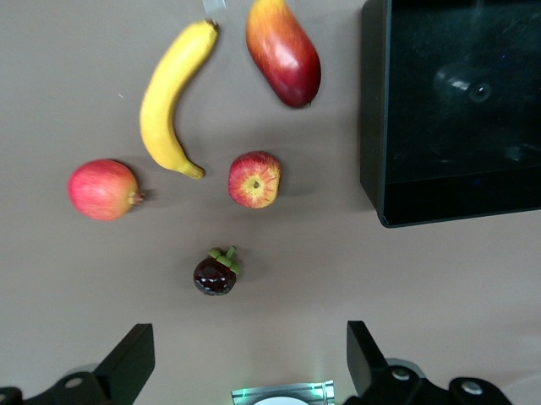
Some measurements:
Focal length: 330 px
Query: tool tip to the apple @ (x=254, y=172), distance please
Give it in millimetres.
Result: 247
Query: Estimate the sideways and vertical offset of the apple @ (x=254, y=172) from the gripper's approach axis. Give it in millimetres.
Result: 12 left and 82 up
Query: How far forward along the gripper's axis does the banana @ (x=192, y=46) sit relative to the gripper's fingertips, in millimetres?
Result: 213
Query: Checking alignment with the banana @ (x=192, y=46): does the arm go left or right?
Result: left
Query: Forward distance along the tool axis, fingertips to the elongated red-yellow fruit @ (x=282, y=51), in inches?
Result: 7.7
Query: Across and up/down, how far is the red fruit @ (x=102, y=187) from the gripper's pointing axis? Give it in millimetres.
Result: 195 left and 64 up
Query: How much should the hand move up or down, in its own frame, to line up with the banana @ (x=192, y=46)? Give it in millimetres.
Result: 220 up
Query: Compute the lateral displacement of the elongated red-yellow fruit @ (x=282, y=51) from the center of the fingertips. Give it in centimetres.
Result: 2.0 right
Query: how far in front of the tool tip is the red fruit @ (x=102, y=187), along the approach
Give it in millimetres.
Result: 234
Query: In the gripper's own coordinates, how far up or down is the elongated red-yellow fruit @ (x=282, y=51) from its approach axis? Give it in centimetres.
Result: 20.9 up
